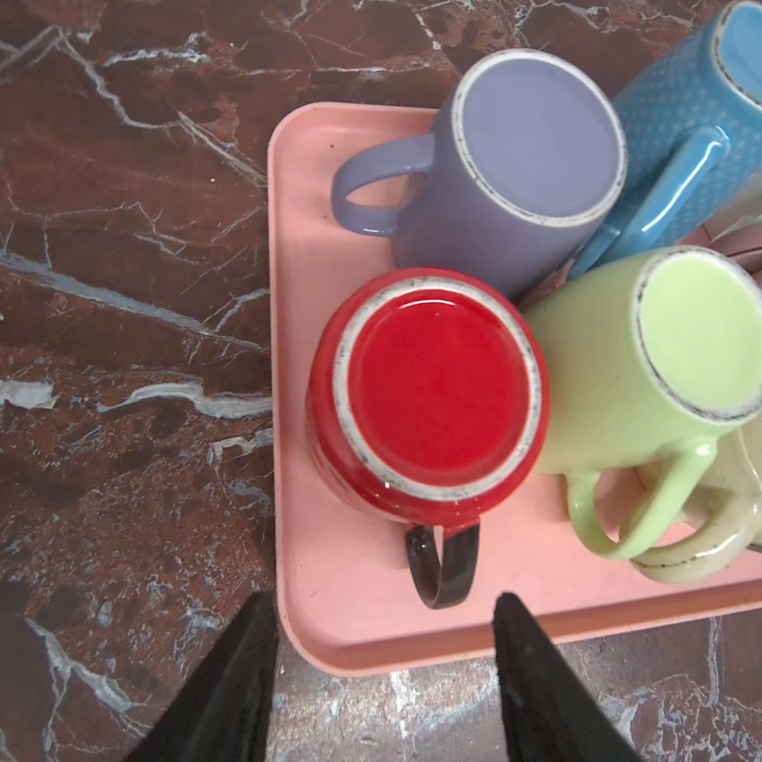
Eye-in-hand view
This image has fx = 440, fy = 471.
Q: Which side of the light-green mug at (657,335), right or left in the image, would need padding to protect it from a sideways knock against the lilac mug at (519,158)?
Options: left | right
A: left
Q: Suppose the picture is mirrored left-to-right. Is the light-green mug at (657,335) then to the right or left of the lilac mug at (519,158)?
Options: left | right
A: left
